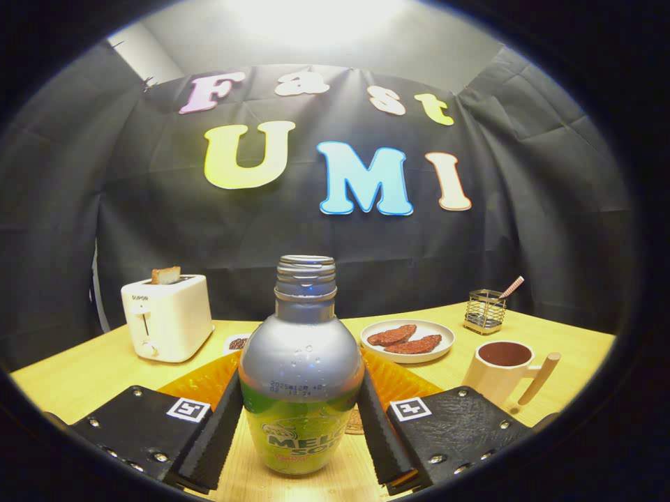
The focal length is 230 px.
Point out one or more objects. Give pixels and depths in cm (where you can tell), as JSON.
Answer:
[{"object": "bottle", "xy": [301, 369], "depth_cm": 8.1}, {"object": "table", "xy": [79, 376]}, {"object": "toaster", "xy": [167, 317], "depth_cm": 27.4}, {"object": "cup", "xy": [504, 373]}]

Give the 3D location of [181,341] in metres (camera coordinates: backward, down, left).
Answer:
(-0.286, 0.173, 0.247)

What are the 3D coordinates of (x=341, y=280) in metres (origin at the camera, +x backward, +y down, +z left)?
(-0.660, 0.098, -0.020)

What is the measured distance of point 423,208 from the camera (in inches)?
29.60

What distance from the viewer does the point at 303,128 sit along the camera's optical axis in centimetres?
67.3

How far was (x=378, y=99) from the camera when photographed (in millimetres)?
776

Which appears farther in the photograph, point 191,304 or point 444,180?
point 444,180

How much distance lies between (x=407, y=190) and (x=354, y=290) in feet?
1.399

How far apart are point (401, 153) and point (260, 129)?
0.505 metres

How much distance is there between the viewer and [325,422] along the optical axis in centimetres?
8.2

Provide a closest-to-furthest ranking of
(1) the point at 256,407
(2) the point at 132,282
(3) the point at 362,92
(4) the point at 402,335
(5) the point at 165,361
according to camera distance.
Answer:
(1) the point at 256,407 < (5) the point at 165,361 < (4) the point at 402,335 < (2) the point at 132,282 < (3) the point at 362,92

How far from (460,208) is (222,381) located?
94.8 centimetres

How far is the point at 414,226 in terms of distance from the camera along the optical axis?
0.734m

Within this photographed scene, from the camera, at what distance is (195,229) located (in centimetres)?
57.3

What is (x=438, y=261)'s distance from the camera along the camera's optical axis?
74.9 centimetres

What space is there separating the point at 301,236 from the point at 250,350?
1.843ft

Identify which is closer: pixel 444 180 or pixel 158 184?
pixel 158 184

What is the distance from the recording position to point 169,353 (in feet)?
0.880
